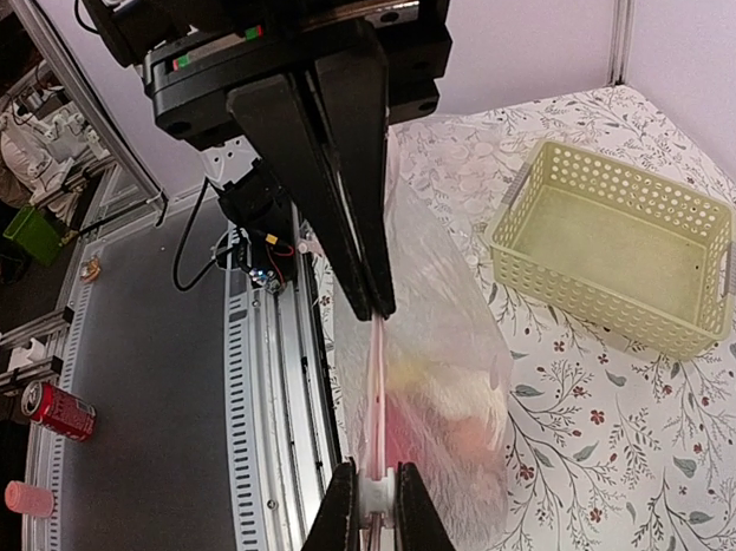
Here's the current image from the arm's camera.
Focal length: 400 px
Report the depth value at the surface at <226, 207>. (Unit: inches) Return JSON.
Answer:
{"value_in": 20}
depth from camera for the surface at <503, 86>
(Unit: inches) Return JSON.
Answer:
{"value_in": 28}
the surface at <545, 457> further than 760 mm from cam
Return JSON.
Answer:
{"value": false}
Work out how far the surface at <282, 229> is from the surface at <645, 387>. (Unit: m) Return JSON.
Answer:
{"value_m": 0.53}
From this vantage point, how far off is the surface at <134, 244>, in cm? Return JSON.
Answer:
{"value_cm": 72}
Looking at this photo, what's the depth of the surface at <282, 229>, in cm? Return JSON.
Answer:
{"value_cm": 59}
